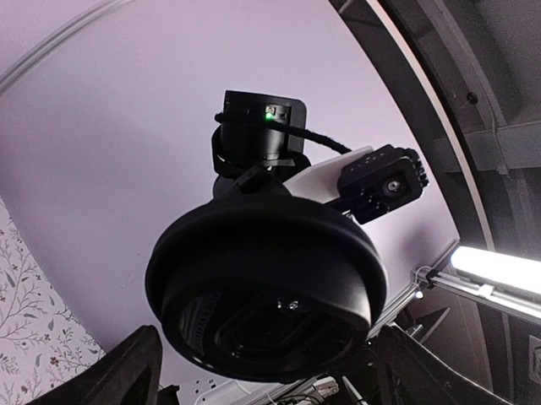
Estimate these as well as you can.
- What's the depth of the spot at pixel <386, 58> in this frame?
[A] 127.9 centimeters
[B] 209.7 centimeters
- [B]
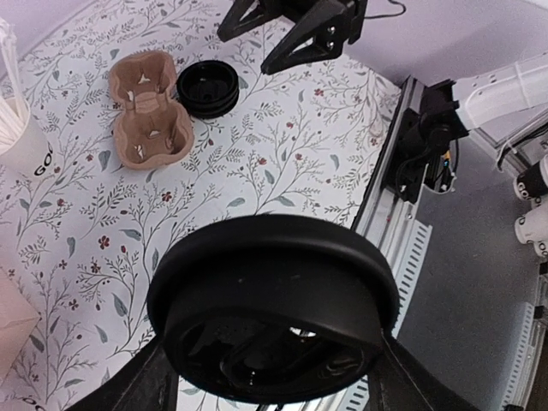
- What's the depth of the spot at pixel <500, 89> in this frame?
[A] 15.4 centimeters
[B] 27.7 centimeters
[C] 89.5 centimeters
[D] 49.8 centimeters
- [B]
